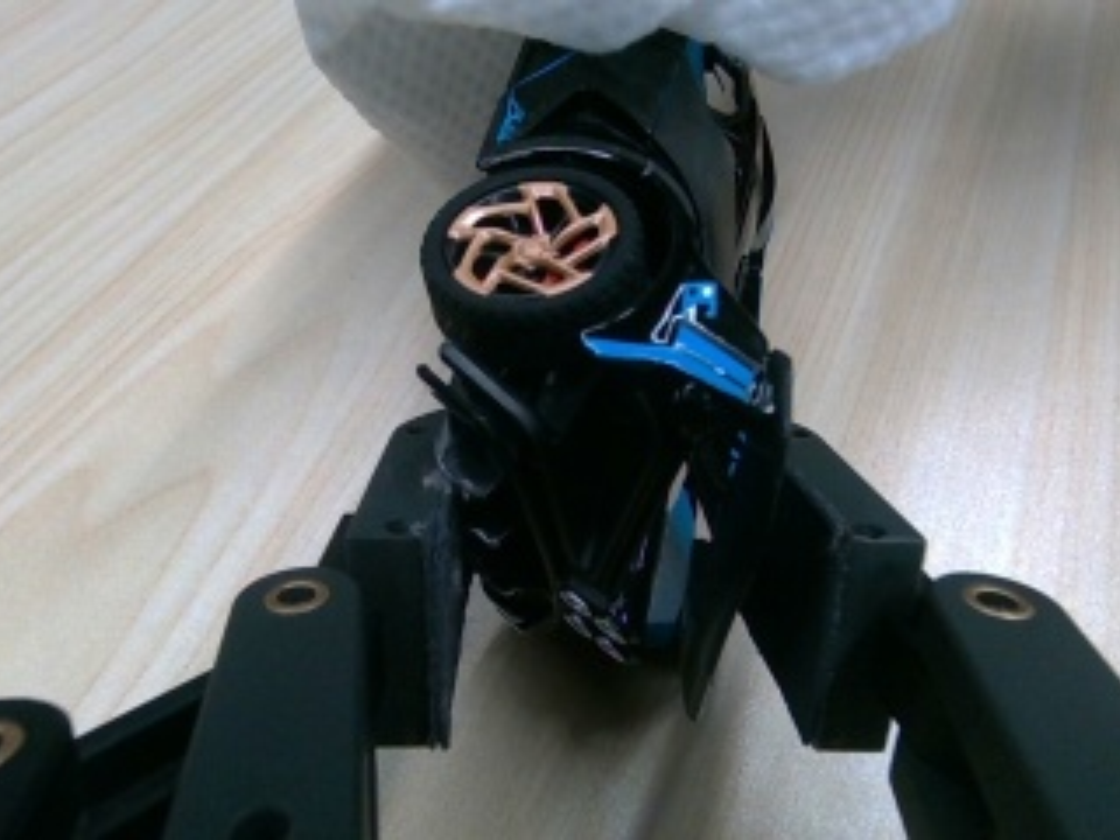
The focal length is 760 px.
Input: Is the width of the toy car under 4.4 cm? True or false?
Output: True.
Input: Which side of the image would the toy car move toward on its way to the wipe, the left or the right?
Output: Left.
Input: If the toy car is your reference, is the wipe up or down in this image?
Output: Up.
